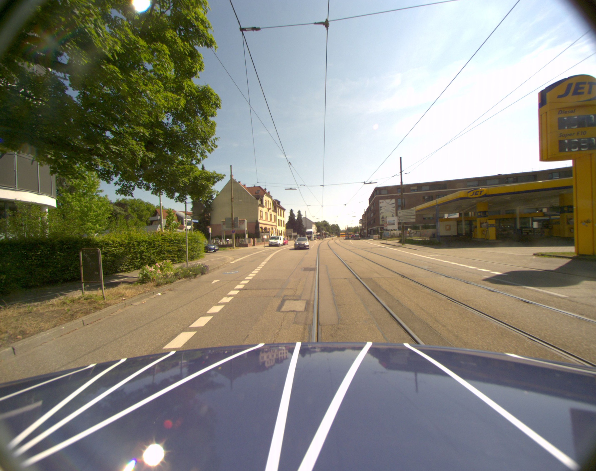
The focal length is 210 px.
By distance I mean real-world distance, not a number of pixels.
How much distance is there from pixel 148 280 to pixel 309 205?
74.6 ft

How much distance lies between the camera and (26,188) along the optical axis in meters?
12.4

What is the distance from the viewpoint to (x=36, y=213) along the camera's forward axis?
35.5 feet

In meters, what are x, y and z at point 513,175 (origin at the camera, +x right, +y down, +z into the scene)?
(61.23, -17.77, 59.71)

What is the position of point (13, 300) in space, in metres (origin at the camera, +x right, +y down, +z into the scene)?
(-8.31, 1.83, 6.10)

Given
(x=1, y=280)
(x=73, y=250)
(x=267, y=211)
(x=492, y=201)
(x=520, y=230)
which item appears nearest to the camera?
(x=1, y=280)

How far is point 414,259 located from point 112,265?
1547cm

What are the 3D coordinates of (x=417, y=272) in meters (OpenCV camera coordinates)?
(4.85, 1.43, 8.59)

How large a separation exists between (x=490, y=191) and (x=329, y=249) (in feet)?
54.7

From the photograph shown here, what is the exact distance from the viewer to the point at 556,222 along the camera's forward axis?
24.1 m

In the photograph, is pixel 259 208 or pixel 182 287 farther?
pixel 259 208

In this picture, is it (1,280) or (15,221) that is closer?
(1,280)

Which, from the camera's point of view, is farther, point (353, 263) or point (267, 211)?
point (267, 211)

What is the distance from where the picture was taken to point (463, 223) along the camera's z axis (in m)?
37.3

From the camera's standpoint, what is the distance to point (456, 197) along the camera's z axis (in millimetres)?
22279

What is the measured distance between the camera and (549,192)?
20626 millimetres

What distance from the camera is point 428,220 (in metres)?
66.8

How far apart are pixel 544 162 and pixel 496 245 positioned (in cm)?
1168

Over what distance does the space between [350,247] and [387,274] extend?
17423 mm

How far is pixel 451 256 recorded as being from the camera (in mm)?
13931

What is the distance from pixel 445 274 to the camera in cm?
814

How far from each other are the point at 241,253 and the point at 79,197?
47.3 feet

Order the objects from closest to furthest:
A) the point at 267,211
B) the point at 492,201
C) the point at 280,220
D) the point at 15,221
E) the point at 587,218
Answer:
the point at 587,218 < the point at 15,221 < the point at 492,201 < the point at 267,211 < the point at 280,220
